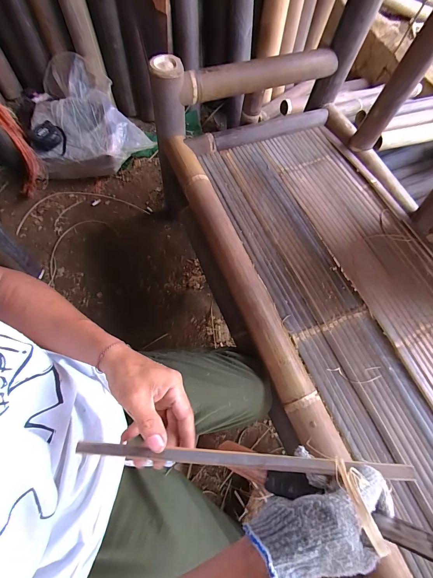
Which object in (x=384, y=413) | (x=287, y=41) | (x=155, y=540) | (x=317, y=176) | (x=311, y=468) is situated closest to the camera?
(x=311, y=468)

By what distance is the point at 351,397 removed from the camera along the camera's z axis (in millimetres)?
500

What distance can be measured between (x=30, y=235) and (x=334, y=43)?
3.253ft

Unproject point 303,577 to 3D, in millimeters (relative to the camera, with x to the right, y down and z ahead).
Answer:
(75, 249, 240)

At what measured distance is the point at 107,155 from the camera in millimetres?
900

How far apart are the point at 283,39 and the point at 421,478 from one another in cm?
159.0

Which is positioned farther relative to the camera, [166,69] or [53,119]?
[53,119]

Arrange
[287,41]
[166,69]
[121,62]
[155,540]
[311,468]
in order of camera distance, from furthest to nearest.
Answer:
[287,41], [121,62], [166,69], [155,540], [311,468]

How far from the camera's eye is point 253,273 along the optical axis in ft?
1.848

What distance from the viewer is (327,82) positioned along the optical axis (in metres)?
0.729

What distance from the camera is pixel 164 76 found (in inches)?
21.64

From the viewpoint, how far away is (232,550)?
10.89 inches

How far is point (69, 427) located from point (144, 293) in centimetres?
49.2

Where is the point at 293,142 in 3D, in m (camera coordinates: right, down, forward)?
(0.203, -0.388, 0.736)

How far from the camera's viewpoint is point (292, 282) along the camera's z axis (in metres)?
0.575

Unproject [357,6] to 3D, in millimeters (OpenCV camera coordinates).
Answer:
(314, -631, 621)

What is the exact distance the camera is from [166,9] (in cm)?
82.8

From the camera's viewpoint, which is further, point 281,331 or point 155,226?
point 155,226

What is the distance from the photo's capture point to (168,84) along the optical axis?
559mm

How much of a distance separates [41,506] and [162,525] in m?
0.210

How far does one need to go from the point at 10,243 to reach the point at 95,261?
253 millimetres

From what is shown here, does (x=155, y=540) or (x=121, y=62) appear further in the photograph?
(x=121, y=62)

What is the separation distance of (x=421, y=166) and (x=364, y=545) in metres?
1.301
